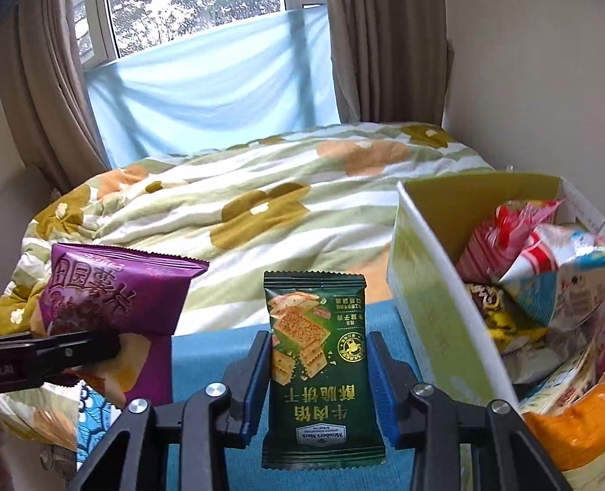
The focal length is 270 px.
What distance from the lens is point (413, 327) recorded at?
0.21 metres

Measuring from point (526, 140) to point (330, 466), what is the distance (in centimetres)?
112.0

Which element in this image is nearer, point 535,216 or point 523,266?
point 523,266

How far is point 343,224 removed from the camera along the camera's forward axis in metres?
0.61

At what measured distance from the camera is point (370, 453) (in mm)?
79

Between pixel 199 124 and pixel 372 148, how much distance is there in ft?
2.97

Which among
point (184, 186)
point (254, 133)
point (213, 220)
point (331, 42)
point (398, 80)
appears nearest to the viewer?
point (213, 220)

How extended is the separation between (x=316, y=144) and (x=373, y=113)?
1.745 feet

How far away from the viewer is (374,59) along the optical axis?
962 mm

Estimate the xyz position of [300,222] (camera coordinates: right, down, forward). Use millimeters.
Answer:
(-5, -53, 615)

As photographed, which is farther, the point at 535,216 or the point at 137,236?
the point at 137,236

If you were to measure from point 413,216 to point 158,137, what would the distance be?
4.715 feet

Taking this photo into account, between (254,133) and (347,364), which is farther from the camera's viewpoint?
(254,133)

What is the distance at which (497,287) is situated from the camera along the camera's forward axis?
0.17 meters

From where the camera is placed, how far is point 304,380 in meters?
0.10

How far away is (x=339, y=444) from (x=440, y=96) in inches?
57.92

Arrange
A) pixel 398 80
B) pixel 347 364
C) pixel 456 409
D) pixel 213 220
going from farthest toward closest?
pixel 398 80 > pixel 213 220 > pixel 347 364 > pixel 456 409

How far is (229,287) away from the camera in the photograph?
52.7cm

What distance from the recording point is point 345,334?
0.11 m

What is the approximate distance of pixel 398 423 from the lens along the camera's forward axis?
0.06 m

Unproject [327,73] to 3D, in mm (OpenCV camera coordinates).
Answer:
(113, -887, 1158)

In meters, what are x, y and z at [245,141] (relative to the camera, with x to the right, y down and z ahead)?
(-0.301, -0.549, 1.303)

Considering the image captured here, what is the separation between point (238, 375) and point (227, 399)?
1.3 cm
